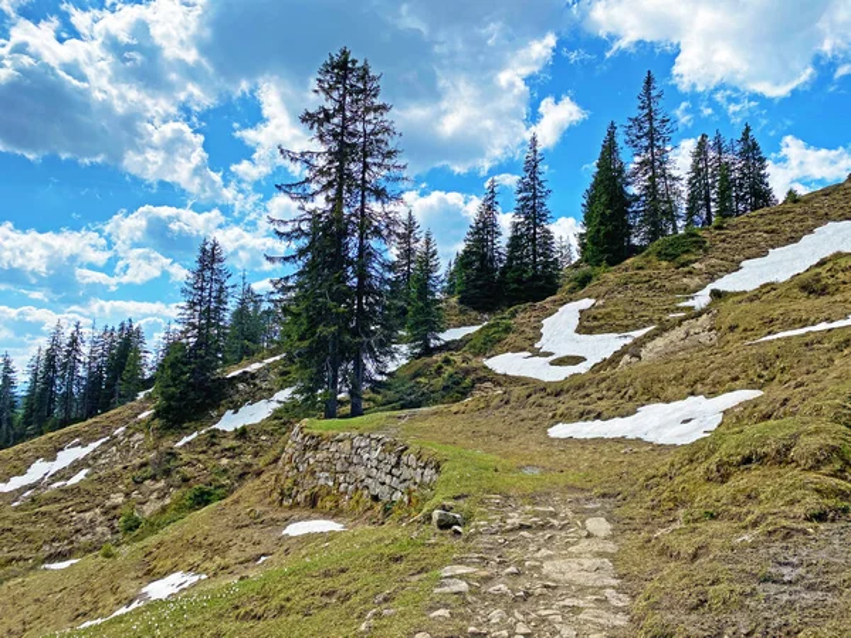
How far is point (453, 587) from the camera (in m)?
5.074
